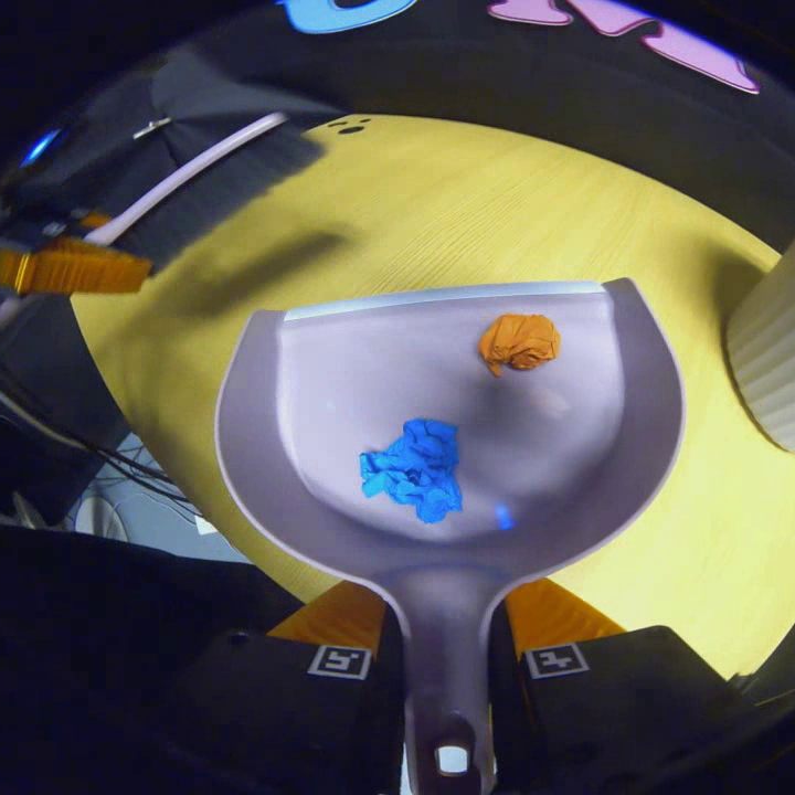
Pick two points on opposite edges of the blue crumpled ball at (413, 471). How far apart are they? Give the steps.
True span ≈ 4.3 cm
Endpoints: (360, 475), (455, 468)
Span in pixels = √((455 - 360)² + (475 - 468)²) = 95 px
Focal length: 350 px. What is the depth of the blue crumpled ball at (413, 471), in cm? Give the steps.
Depth = focal length · true span / span in pixels = 350 · 4.3 / 95 = 15.8 cm
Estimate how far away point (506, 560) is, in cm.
12.2
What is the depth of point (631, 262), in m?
0.22
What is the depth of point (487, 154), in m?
0.29
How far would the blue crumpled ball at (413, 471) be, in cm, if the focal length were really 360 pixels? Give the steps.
Depth = focal length · true span / span in pixels = 360 · 4.3 / 95 = 16.3 cm
